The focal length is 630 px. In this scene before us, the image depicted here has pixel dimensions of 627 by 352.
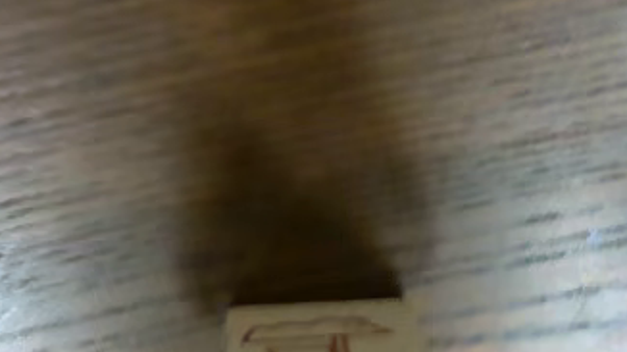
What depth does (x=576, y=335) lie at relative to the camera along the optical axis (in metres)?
0.117

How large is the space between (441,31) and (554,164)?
2.9 cm

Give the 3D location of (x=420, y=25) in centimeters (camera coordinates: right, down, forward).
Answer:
(1.4, -1.9, 8.0)

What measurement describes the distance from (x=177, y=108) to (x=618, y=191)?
0.069m

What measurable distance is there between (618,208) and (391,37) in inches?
1.96

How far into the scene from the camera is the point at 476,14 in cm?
8.0

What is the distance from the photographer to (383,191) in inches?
3.69

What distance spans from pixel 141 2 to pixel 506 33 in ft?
0.150

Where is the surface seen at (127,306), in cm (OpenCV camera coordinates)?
(-3.0, 2.1, 10.2)

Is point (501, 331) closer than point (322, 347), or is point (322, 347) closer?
point (322, 347)

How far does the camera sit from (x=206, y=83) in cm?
8.2

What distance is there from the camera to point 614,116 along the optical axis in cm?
9.0

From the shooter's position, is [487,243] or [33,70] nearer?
[33,70]

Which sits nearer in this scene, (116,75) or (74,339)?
(116,75)

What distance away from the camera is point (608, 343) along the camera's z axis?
0.390ft

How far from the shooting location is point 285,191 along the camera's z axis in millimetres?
92

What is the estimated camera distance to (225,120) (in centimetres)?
8.5

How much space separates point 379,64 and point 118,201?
42mm

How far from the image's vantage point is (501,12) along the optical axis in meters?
0.080

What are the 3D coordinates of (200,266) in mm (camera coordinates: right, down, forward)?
(-18, 14, 99)
